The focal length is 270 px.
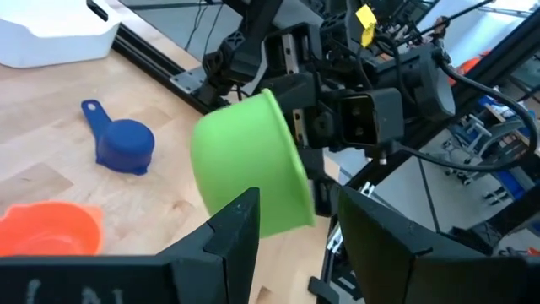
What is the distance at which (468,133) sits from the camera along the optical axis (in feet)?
12.588

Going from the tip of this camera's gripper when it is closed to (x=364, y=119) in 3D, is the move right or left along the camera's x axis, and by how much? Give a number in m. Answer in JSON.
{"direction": "right", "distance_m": 0.071}

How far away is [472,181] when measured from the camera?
13.338 feet

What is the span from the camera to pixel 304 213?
15.1 cm

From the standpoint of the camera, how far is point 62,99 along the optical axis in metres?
0.422

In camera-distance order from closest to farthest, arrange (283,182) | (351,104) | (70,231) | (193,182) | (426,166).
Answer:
(283,182), (351,104), (70,231), (193,182), (426,166)

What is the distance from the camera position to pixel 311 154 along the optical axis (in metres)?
0.266

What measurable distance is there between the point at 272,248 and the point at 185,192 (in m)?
0.168

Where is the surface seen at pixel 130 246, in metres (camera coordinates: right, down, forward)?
(-0.175, 0.113, 0.335)

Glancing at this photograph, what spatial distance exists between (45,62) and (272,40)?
0.405m

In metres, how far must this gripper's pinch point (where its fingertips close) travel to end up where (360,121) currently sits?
0.157

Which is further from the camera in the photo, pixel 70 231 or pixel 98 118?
pixel 98 118

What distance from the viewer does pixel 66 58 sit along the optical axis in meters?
0.464

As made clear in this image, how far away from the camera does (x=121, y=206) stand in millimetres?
361

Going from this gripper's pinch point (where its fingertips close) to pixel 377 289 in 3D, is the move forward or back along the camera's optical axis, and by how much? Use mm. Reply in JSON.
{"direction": "back", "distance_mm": 37}

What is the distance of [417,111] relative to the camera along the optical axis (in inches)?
10.65

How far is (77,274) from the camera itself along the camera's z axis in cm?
3.5

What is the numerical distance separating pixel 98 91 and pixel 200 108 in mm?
185

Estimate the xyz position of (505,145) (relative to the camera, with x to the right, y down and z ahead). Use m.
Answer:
(3.068, -0.117, 3.553)

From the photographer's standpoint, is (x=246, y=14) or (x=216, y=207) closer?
(x=216, y=207)

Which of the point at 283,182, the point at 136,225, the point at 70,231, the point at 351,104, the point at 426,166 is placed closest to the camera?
the point at 283,182

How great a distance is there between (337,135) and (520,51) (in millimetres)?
320

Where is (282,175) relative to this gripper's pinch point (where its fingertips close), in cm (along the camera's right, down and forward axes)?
(-0.5, -0.8, 3.2)

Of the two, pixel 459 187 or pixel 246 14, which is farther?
pixel 459 187

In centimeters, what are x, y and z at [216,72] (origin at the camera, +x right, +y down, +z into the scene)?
(-10.8, -16.0, 53.1)

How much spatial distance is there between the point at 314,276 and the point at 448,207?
339.1cm

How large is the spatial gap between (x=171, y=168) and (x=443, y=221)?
3.159m
